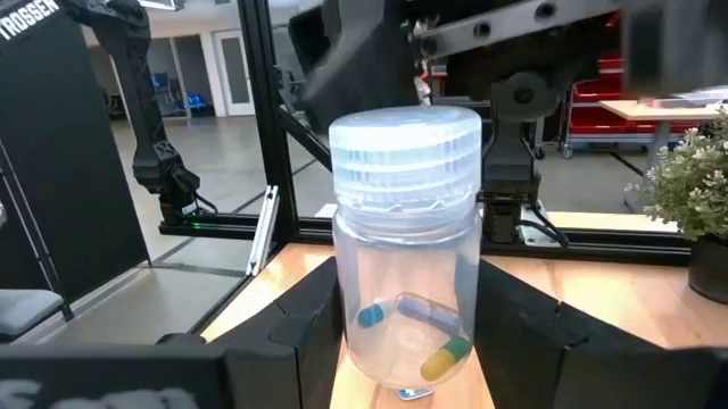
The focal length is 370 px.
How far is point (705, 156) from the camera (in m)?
0.375
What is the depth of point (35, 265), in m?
1.683
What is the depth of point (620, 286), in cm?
47.0
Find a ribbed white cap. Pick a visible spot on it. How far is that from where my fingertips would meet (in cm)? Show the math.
Where the fingertips would meet: at (401, 268), depth ≈ 10.9 cm
Ribbed white cap: at (405, 149), depth ≈ 7.1 cm
Ahead = object depth − fingertip depth = 7.1 − 10.9 = -3.8 cm
Right of the fingertips ≈ -0.3 cm
Down from the fingertips ≈ -2.9 cm
Total distance = √(ahead² + right² + down²) = √((-3.8)² + (-0.3)² + (-2.9)²) = 4.8 cm
